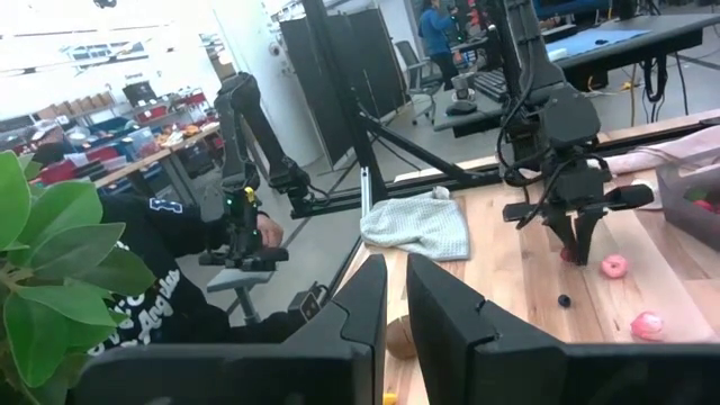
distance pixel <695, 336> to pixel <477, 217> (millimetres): 389
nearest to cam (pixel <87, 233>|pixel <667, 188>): pixel <87, 233>
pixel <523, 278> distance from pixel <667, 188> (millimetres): 238
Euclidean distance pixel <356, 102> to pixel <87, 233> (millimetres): 748
